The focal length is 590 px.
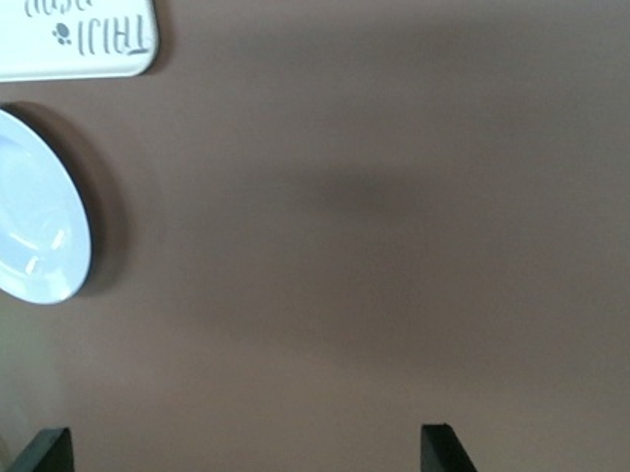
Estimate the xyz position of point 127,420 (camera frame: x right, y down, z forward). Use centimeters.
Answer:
(-22.9, 22.5, 71.1)

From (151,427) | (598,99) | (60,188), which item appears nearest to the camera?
(598,99)

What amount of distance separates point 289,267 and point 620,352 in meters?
0.260

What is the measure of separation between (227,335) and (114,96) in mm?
250

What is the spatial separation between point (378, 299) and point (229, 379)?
0.205 meters

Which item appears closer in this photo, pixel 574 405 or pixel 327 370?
pixel 574 405

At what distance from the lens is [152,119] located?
50.8 centimetres

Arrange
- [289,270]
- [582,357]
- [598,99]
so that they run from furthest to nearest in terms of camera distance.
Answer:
[289,270], [582,357], [598,99]

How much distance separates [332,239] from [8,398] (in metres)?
0.592

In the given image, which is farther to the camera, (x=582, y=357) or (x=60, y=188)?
(x=60, y=188)

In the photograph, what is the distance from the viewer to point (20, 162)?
0.592 meters

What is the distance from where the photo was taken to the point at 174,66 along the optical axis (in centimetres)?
47.6

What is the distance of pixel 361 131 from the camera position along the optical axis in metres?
0.437

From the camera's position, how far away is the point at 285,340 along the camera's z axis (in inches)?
21.73

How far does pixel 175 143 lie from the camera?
20.01 inches

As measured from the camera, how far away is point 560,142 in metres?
0.385

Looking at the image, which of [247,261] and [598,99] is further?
[247,261]

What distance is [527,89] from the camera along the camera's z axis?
38.0 centimetres

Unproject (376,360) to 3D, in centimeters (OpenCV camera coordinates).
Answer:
(5.3, 10.8, 52.0)

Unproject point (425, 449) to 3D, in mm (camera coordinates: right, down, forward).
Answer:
(27, 52, 146)

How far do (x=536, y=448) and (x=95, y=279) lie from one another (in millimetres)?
457

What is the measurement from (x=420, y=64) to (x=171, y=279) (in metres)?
0.322

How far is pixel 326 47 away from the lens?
1.378ft
